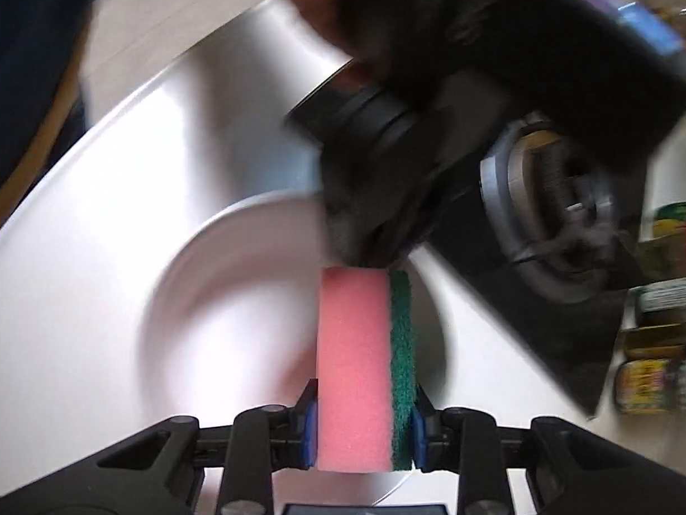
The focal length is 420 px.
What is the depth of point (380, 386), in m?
0.119
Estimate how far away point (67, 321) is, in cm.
19.1
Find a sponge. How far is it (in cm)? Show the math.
Pixel: (365, 343)
Edges: (365, 269), (365, 472)
Apparent size = 472 - 269 = 203 px
Actual size ≈ 6.3 cm
Depth = focal length * actual size / apparent size = 420 * 6.3 / 203 = 13.0 cm
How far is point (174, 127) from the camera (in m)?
0.231
